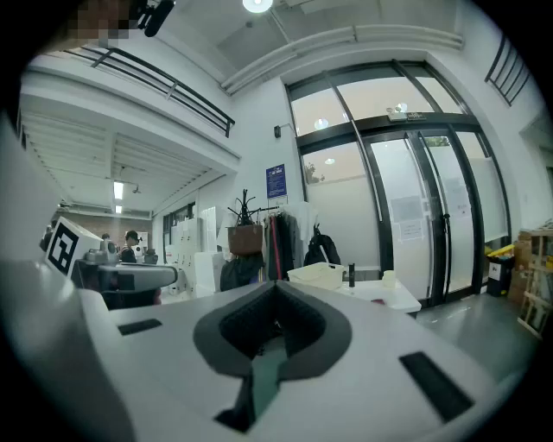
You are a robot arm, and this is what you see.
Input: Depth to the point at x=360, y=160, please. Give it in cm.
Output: 154.0 cm
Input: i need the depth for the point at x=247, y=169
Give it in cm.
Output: 203.8 cm
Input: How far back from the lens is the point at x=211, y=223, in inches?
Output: 72.7 in
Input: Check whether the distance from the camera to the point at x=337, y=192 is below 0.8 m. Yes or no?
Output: no
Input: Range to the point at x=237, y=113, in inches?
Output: 95.0 in
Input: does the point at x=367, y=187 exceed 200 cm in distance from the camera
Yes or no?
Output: no
